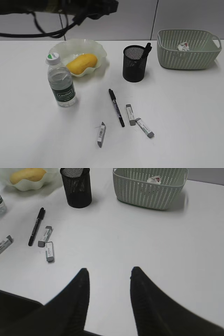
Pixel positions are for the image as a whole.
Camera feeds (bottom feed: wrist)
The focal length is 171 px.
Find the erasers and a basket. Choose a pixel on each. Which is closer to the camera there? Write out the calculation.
Erasers: at (50, 251), depth ≈ 39.6 cm
Basket: at (147, 192), depth ≈ 46.6 cm
Compare the depths: 39.6 < 46.6
Closer: erasers
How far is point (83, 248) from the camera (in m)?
0.415
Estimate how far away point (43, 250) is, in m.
0.411
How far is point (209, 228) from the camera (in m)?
0.463
